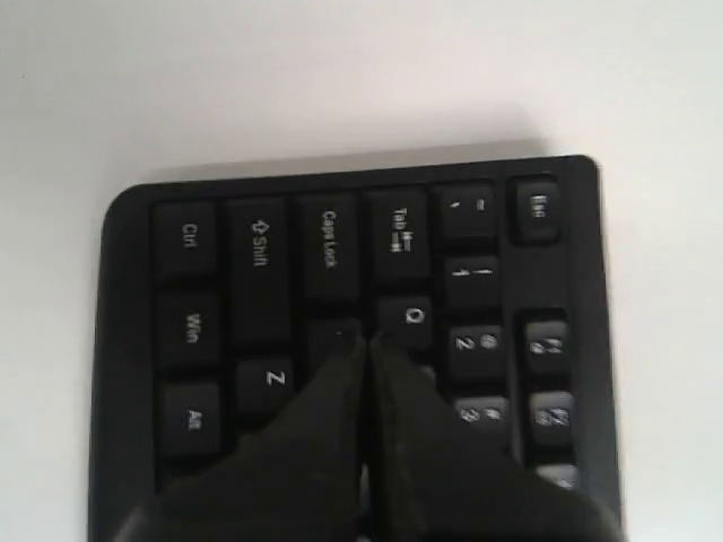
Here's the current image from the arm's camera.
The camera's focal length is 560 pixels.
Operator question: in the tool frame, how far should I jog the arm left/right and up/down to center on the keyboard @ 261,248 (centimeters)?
2.8 centimeters left, 2.1 centimeters up
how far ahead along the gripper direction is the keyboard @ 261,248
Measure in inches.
1.6 inches
